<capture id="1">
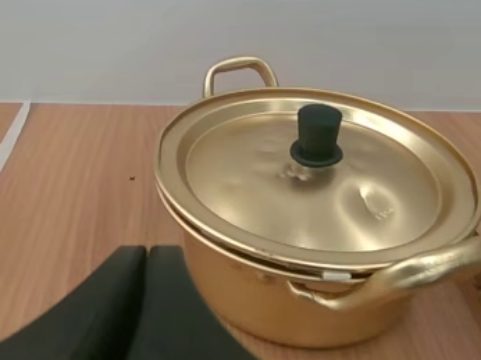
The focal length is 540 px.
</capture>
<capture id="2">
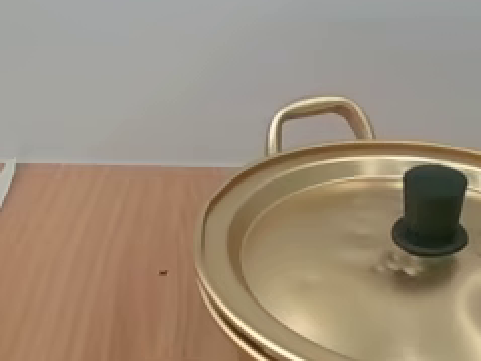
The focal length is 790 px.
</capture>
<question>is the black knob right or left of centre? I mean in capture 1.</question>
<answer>Right</answer>
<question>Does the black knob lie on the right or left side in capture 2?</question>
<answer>Right</answer>
